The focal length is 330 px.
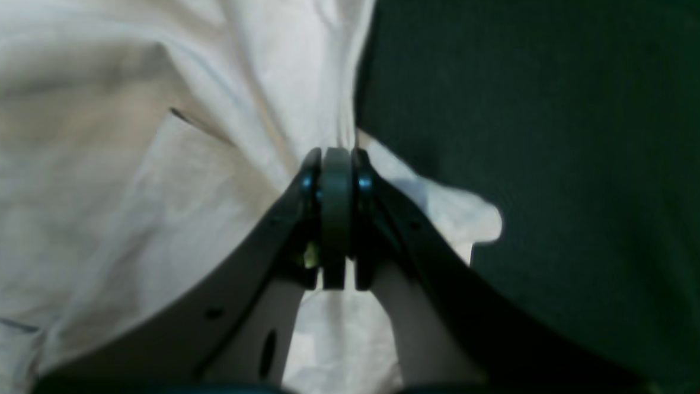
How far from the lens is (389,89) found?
167mm

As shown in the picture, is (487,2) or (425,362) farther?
(487,2)

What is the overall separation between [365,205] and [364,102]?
0.306 ft

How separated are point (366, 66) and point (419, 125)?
4.1 cm

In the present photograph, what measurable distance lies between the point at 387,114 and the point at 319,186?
8.8 centimetres

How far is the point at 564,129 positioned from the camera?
172mm

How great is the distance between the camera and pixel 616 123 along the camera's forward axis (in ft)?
0.565

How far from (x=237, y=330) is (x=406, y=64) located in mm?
150

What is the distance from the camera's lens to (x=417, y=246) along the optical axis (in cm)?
7.4

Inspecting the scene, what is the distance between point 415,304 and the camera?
69 millimetres

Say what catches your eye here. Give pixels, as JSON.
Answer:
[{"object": "shirt", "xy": [111, 162]}]

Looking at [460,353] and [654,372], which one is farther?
[654,372]

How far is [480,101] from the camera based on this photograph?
169 mm

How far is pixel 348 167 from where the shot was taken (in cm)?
9.8

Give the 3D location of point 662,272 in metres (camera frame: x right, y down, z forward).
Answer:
(0.183, 0.044, 0.192)

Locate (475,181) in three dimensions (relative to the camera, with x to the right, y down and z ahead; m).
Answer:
(0.068, -0.008, 0.178)

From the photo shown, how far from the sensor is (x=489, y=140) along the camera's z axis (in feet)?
0.568
